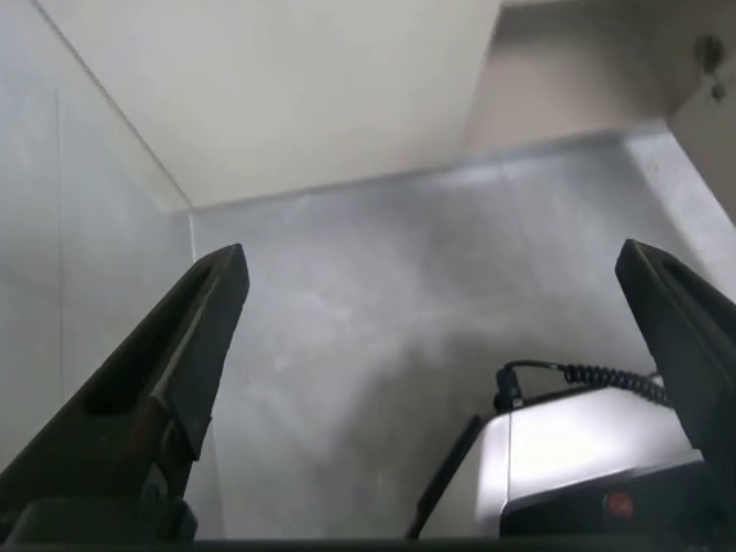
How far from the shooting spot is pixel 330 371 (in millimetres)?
793

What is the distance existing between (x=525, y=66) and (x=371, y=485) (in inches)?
27.93

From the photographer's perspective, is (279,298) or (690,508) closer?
(690,508)

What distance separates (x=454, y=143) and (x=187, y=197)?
0.387 meters

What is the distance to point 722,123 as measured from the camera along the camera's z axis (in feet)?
2.326

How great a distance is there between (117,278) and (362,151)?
1.142 feet

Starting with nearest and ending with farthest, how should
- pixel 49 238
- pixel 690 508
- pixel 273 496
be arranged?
pixel 49 238 → pixel 690 508 → pixel 273 496

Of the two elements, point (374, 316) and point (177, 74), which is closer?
point (177, 74)

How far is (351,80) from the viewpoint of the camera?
563 mm

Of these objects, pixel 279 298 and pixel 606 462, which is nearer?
pixel 606 462

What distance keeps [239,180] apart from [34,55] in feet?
0.928

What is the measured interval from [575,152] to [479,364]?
449 mm

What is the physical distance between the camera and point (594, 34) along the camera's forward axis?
2.779 ft

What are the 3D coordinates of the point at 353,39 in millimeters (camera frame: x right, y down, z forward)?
(-15, -238, 508)

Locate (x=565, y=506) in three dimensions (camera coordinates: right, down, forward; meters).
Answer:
(0.209, 0.246, 0.518)

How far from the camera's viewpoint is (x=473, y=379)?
0.790 metres

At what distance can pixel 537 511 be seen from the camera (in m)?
0.516

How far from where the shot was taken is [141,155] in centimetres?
60.8

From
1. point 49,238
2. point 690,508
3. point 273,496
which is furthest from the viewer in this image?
point 273,496

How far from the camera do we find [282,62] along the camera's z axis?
0.517 m

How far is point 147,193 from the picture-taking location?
0.675m

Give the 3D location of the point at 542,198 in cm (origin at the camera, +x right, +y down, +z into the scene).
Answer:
(31.4, -14.0, 89.5)

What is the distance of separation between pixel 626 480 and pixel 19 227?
0.621 metres
